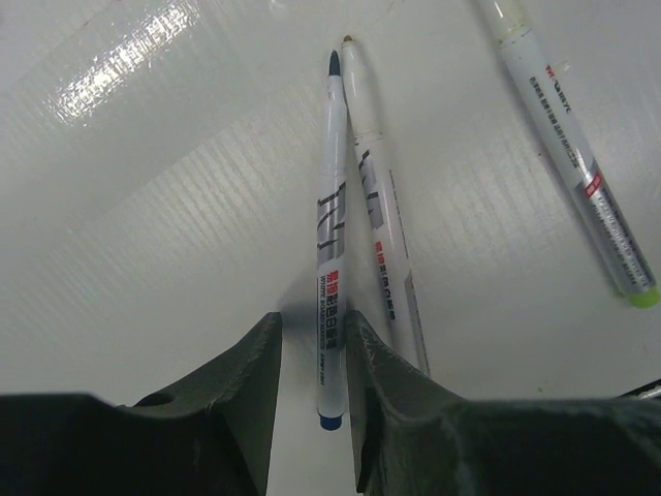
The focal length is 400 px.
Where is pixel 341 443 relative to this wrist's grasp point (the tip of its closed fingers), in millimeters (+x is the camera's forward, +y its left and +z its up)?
(22, -11, -57)

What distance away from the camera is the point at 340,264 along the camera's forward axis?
13.7cm

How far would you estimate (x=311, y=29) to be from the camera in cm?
11.9

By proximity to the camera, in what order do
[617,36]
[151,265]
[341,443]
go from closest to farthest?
[617,36]
[151,265]
[341,443]

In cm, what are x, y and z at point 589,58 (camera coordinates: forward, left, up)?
(11.8, -7.6, 5.7)

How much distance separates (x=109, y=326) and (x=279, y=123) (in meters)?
0.10

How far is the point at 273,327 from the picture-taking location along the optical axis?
122 millimetres

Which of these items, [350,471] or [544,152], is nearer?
[544,152]

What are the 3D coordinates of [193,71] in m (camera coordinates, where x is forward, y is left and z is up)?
(0.124, 0.044, 0.056)

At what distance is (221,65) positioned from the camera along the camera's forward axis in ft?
0.40

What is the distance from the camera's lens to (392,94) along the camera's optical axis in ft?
0.41

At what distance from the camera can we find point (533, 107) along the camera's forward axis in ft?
0.39

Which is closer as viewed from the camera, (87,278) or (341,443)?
(87,278)

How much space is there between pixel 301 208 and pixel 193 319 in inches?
2.40

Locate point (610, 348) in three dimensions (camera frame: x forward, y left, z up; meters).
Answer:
(0.150, -0.104, -0.037)

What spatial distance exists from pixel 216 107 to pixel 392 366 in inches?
3.73

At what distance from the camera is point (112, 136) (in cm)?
13.1

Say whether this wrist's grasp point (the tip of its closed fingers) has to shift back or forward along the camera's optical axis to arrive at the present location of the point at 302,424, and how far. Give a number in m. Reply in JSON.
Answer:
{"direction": "forward", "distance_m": 0.019}

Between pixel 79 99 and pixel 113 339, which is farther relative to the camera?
pixel 113 339

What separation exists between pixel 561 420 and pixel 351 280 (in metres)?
0.11

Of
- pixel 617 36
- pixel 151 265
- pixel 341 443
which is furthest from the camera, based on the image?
pixel 341 443

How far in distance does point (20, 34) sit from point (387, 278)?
0.455ft

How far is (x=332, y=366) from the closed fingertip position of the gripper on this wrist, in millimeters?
19

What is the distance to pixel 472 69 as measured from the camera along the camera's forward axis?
0.395 feet

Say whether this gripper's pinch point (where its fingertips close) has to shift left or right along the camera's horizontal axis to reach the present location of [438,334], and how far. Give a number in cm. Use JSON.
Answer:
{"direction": "right", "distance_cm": 4.7}

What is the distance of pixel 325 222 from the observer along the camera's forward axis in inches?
5.24

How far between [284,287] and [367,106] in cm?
6.8
